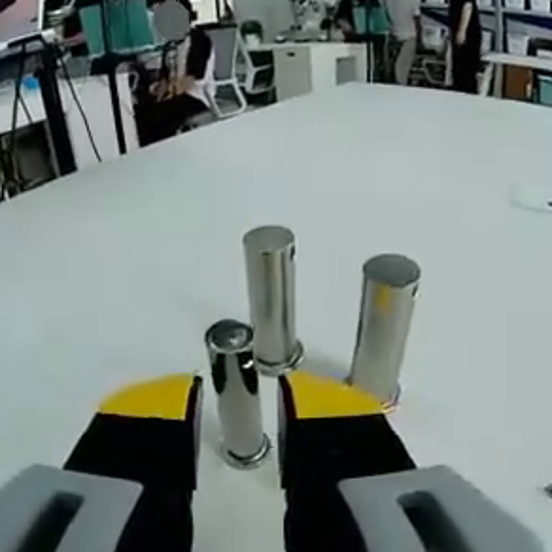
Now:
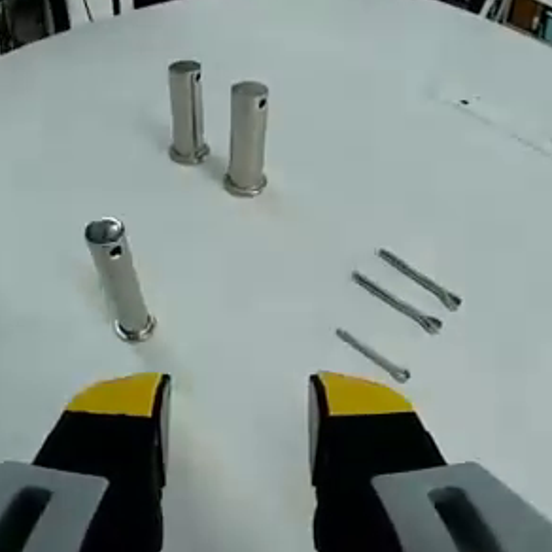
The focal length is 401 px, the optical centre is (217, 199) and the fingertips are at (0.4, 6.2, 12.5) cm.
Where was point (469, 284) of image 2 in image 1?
out of view
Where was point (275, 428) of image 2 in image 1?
out of view
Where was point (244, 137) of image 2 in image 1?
[383, 335]
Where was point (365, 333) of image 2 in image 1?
out of view
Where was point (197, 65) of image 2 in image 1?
[287, 233]
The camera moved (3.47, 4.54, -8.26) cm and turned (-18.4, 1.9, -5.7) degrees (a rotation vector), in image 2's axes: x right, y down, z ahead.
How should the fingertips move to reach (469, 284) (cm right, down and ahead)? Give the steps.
Same point in image 1: out of view, so can't triangulate
Depth ≈ 18.1 cm
Right of the camera ≈ 13.5 cm
Down from the camera ≈ 4.6 cm
From the fingertips = (right, down, depth) - fingertips = (13.5, 4.6, 18.1) - (0.4, 6.2, 12.5) = (13.1, -1.6, 5.6) cm
Between the fingers? no
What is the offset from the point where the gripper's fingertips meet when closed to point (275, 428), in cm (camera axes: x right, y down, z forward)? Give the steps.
Same point in image 1: out of view, so can't triangulate
Depth ≈ 13.5 cm
Right of the camera ≈ 2.2 cm
Down from the camera ≈ 8.8 cm
From the fingertips = (right, down, depth) - fingertips = (2.2, 8.8, 13.5) - (0.4, 6.2, 12.5) = (1.8, 2.6, 1.0) cm
Between the fingers? no
